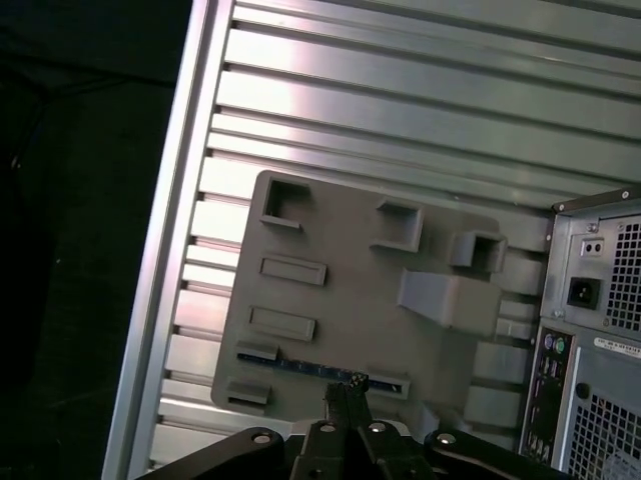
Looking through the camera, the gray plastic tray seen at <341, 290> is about 34.2 cm away.
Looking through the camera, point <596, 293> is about 29.8 cm away.
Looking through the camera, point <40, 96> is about 109.2 cm away.
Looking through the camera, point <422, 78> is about 35.6 cm away.
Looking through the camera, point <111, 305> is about 114.7 cm away.
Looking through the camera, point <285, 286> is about 34.0 cm away.
